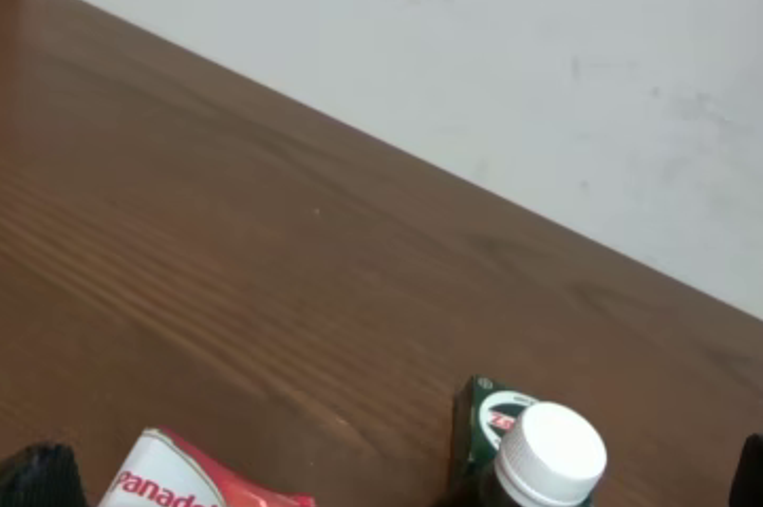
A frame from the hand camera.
5.3 centimetres wide hole, the white cap pass or not
yes
what depth is the white cap at
Give it in centimetres. Digits only.
20.4
